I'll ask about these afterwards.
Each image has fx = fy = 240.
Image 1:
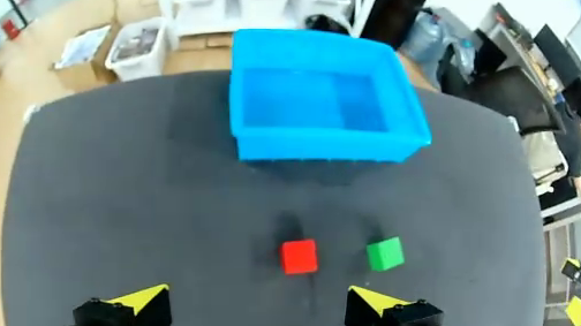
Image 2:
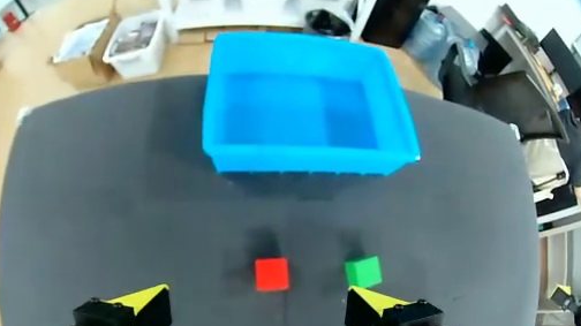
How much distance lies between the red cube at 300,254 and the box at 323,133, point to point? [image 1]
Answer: About 119mm
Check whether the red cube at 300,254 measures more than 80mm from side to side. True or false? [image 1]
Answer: False
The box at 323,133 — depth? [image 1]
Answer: About 219mm
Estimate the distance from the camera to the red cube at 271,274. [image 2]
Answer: About 228mm
